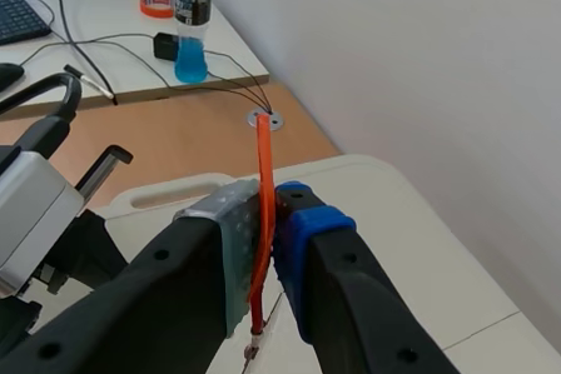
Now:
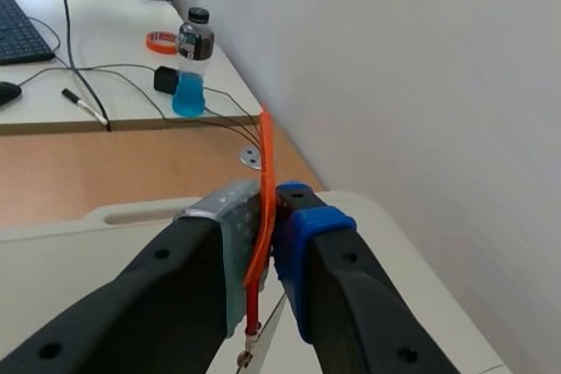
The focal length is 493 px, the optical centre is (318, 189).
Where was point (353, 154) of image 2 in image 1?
[360, 110]
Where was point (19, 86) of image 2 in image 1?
[21, 66]
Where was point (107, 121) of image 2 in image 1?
[112, 95]
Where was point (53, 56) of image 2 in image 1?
[49, 31]
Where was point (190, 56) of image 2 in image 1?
[189, 22]
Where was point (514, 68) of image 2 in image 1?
[519, 19]
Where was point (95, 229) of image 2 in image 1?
[122, 214]
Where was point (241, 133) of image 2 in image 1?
[246, 95]
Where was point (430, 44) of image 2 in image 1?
out of view
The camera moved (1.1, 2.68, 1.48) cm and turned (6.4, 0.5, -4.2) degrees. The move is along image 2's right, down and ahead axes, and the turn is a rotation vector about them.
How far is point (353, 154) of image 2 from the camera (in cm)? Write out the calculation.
Match in image 1: (360, 110)
Lens distortion: small
With the camera's turn undone = (360, 110) rotated by (-6.4, -0.5, 4.2) degrees = (359, 169)
Parallax in y = 169 − 154 = 15 px
Pixels from centre = 169 − 189 = -20 px
Depth = (focal length × move down − pixels from centre × move ahead) / parallax = (493 × 2.68 − (-20) × 1.48) / 15 = (1321.24 − (-29.6)) / 15 = 1350.84 / 15 = 90.1 cm
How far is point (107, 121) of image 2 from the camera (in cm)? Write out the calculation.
Match in image 1: (112, 95)
Lens distortion: small
With the camera's turn undone = (112, 95) rotated by (-6.4, -0.5, 4.2) degrees = (116, 136)
Parallax in y = 136 − 121 = 15 px
Pixels from centre = 136 − 189 = -53 px
Depth = (focal length × move down − pixels from centre × move ahead) / parallax = (493 × 2.68 − (-53) × 1.48) / 15 = (1321.24 − (-78.44)) / 15 = 1399.68 / 15 = 93.3 cm
